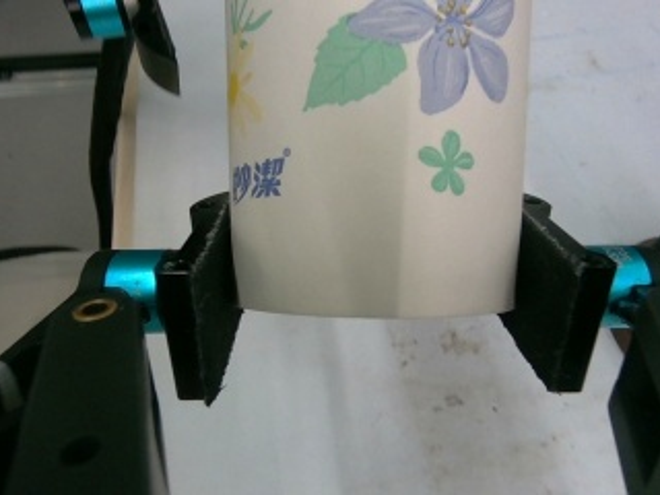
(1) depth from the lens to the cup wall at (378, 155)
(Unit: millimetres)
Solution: 73 millimetres
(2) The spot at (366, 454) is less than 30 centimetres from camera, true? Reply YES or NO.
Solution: YES
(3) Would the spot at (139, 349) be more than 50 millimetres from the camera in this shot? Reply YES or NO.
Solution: YES
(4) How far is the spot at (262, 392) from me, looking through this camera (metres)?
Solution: 0.229 metres
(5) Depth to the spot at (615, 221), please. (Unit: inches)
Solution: 11.4 inches
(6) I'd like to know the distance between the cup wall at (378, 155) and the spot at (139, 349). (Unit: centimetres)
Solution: 4.7 centimetres
